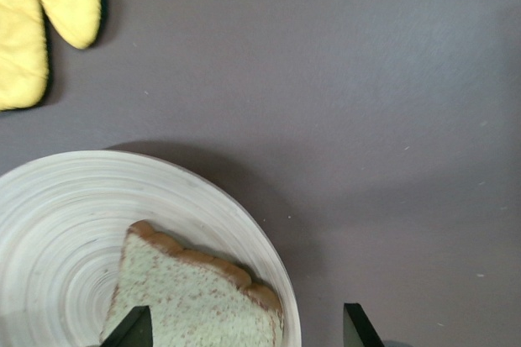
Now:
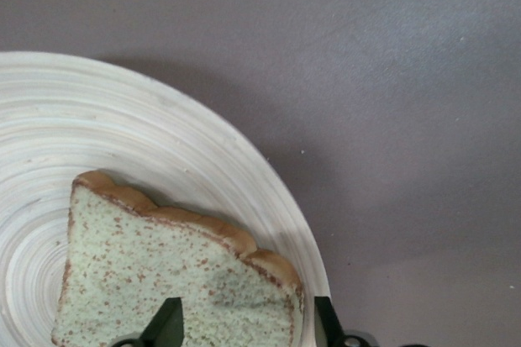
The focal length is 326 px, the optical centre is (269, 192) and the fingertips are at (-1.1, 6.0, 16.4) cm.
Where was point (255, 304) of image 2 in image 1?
[249, 322]
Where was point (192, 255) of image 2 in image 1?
[206, 286]
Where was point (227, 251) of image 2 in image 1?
[231, 285]
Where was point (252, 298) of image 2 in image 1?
[247, 318]
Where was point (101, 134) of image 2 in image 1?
[145, 199]
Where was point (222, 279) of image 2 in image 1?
[226, 304]
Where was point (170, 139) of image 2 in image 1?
[192, 206]
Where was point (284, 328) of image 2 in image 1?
[269, 340]
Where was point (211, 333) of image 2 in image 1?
[216, 342]
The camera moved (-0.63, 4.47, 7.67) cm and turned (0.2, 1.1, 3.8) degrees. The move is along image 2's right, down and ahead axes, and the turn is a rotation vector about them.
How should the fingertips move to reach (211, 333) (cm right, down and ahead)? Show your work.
Same point in image 1: (216, 342)
Lens distortion: small, but the shift is too small to rely on once the turn is undone
Estimated depth: about 17.7 cm
Right of the camera = (x - centre x) * depth / focal length = (211 - 269) * 17.7 / 326 = -3.1 cm
Down from the camera = (y - centre y) * depth / focal length = (333 - 192) * 17.7 / 326 = 7.7 cm
From the fingertips = (right, down, depth) - fingertips = (-3.1, 7.7, 17.7) - (-1.1, 6.0, 16.4) = (-2.0, 1.7, 1.3) cm
Between the fingers? no
